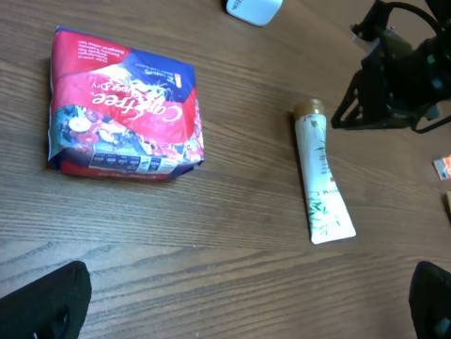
### Does the packet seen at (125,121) have a width below 5 centimeters?
no

### In the camera view, which way is the packet from the tube: left or right?
left

### Toward the tube: does the packet go closer to the camera or farther from the camera?
farther

### Does the tube need to move down or up in the image so that it reaches the packet?
up

